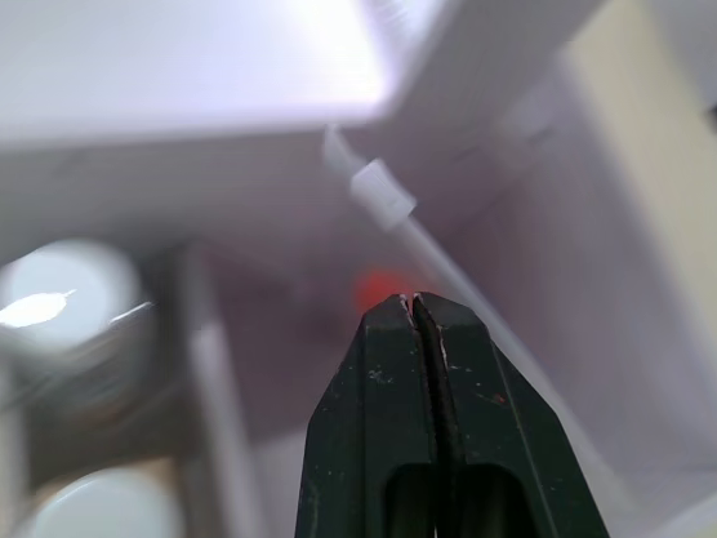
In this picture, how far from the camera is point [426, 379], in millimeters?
~68 mm

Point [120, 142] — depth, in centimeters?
~10.5 cm

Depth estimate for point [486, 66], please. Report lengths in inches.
~4.5 in

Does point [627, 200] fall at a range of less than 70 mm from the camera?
No

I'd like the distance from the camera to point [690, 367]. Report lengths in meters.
~0.130 m

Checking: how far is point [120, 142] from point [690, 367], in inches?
~5.8 in

